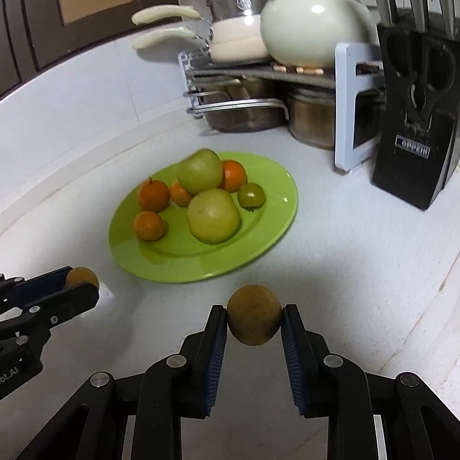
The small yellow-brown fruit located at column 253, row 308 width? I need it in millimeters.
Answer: 24mm or so.
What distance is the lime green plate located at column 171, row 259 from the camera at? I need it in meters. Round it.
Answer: 0.24m, roughly.
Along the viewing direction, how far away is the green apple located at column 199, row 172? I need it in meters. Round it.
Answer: Around 0.25m.
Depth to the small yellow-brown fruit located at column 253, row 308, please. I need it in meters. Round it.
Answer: Maybe 0.11m.
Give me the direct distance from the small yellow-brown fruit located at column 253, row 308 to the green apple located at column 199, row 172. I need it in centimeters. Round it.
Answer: Around 18cm.
